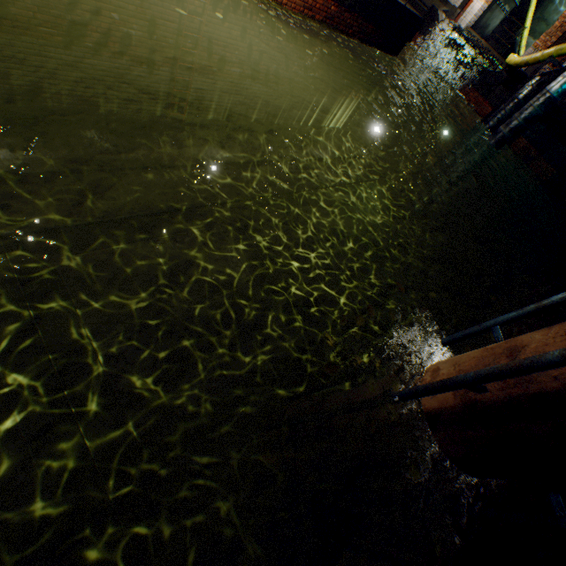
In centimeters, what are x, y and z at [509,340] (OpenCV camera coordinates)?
(189, 48, 236)

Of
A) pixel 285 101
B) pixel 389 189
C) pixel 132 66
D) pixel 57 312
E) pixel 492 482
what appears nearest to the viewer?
pixel 492 482

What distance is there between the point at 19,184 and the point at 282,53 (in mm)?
7254

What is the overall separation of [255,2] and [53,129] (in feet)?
16.8

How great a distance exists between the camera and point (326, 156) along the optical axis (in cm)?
1192

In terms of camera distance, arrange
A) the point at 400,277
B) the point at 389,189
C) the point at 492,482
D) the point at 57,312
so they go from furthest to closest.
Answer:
the point at 389,189 → the point at 400,277 → the point at 57,312 → the point at 492,482

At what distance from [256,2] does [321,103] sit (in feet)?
16.2

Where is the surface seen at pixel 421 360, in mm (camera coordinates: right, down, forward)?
(4000, 2237, 8180)

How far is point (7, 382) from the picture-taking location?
4.38 meters

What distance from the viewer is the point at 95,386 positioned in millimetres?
4812

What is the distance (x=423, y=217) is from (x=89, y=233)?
45.8 ft

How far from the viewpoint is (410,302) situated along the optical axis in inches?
395

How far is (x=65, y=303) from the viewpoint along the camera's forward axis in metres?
5.23

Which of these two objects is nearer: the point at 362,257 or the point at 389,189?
the point at 362,257

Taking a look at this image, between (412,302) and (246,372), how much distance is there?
6776 millimetres

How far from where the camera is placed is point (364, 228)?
1130cm

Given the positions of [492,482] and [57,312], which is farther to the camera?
[57,312]

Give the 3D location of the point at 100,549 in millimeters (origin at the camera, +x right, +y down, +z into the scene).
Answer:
(-2494, 3642, 3865)

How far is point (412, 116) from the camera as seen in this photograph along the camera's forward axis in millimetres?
15305

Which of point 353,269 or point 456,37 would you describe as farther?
point 456,37

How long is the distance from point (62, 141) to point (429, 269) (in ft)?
42.0

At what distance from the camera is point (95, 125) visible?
6594 mm

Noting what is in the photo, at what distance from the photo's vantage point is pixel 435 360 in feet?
27.1
